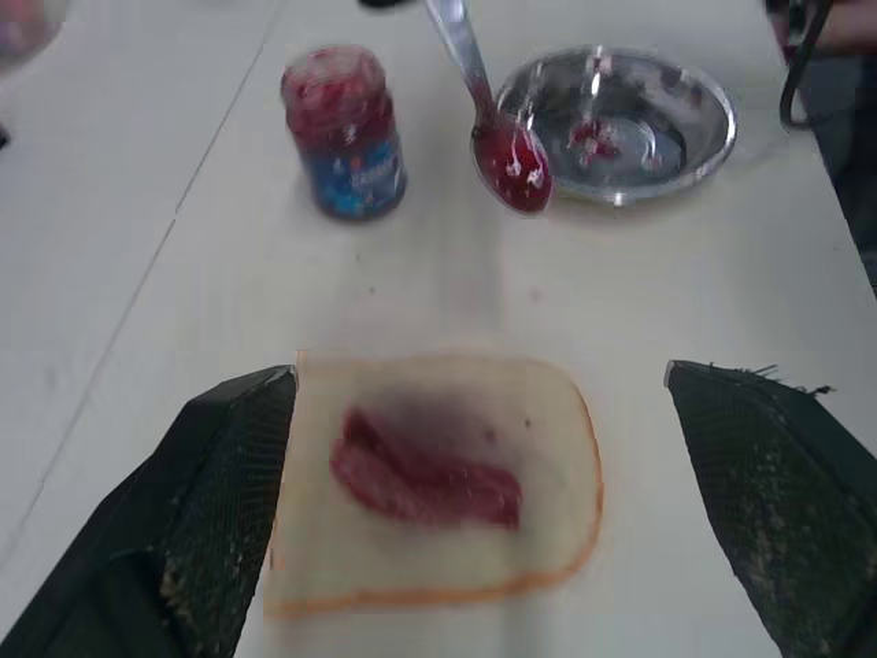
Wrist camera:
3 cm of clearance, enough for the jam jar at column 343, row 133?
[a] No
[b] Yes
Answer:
a
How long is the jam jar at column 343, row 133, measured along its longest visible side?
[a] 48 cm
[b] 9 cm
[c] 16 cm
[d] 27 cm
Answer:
b
